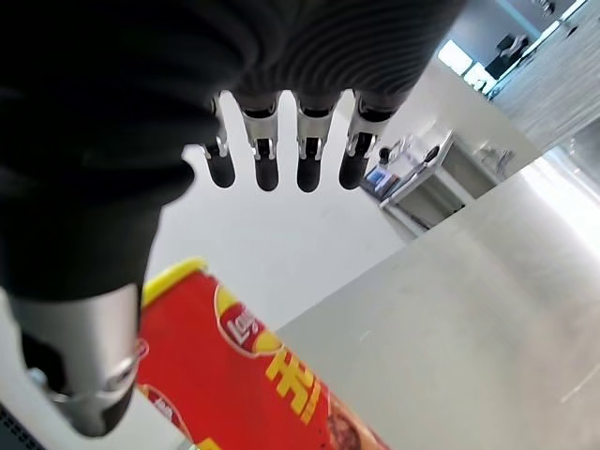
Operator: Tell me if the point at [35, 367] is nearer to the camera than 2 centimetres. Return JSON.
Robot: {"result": false}
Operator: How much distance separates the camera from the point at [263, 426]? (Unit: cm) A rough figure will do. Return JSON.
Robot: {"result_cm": 12}
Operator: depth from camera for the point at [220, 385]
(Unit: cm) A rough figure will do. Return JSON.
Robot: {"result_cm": 12}
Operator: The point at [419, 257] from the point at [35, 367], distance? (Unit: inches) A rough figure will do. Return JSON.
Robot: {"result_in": 17}
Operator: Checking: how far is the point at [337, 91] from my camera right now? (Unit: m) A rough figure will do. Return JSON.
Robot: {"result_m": 0.08}
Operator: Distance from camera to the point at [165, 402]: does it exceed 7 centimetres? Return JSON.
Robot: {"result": true}
